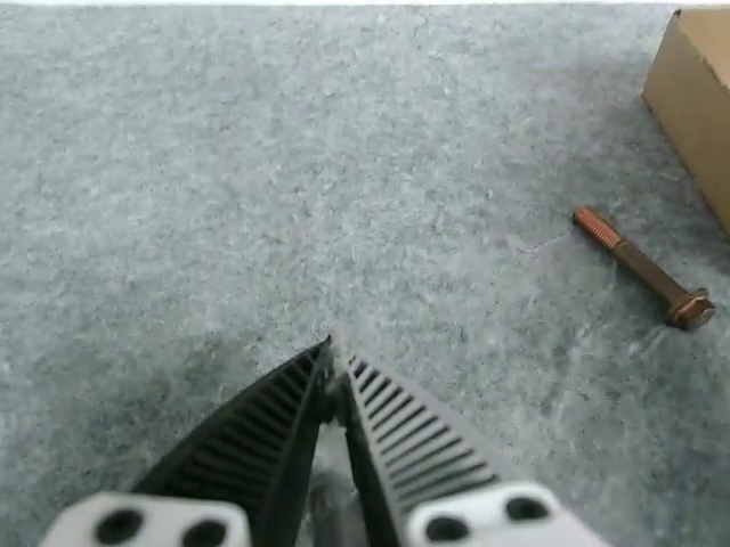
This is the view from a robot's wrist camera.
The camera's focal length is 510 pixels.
Based on this photo, what's the distance between the surface at <186, 356> and the surface at <262, 155> in mm? -> 122
Tell me the distance between the surface at <53, 228> and the surface at <135, 441>. [mm] -> 131
Which one is more distant from the lens: the surface at <510, 410> or the surface at <22, 76>? -> surface at <22, 76>
Looking at this photo, what's the depth of the surface at <53, 228> in mm? -> 263
Can you tell if the surface at <186, 356> is closer to the camera than the surface at <504, 177>? Reply YES or NO. -> YES
Seen from the camera, which is farther off, the surface at <135, 441> or the surface at <262, 155>? -> surface at <262, 155>
Not the pixel distance, the real one: how far is the surface at <504, 177> from the surface at <22, 76> in mm? -> 321
